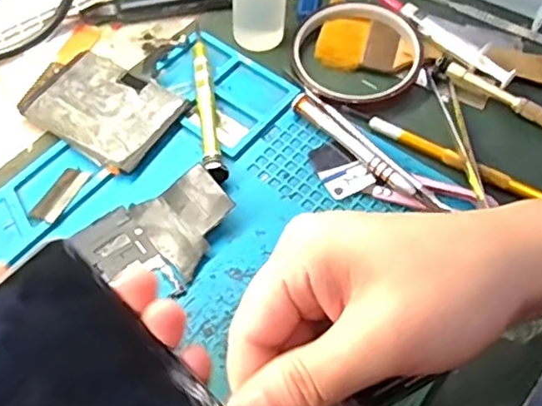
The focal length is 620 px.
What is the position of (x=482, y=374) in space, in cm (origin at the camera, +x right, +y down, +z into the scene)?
(10.2, 8.3, 30.4)

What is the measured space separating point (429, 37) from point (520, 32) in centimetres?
7.3

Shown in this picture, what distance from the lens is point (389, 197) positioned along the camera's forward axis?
0.357m

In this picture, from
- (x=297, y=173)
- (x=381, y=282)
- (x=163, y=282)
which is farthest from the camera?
(x=297, y=173)

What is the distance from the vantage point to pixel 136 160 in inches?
14.12

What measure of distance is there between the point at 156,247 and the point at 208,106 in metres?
0.096

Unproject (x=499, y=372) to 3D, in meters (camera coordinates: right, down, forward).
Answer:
(0.111, 0.082, 0.306)

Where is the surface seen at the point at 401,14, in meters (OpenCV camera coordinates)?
(0.089, -0.129, 0.423)

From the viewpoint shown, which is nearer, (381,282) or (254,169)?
(381,282)

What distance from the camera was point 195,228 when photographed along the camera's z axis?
339 mm

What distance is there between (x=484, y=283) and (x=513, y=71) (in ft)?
0.772

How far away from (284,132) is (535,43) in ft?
0.632

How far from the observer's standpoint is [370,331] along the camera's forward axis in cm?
20.1

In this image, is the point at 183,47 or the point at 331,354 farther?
the point at 183,47

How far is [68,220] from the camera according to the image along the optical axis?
1.113 feet

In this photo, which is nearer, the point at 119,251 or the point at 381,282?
the point at 381,282

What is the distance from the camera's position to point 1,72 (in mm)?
409

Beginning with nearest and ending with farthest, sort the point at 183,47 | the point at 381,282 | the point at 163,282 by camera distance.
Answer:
the point at 381,282, the point at 163,282, the point at 183,47

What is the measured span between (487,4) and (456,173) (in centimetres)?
15.6

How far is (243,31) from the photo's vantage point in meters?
0.422

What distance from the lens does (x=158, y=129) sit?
37.0 cm

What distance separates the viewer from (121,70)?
1.288 feet

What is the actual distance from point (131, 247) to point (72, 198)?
0.155 feet
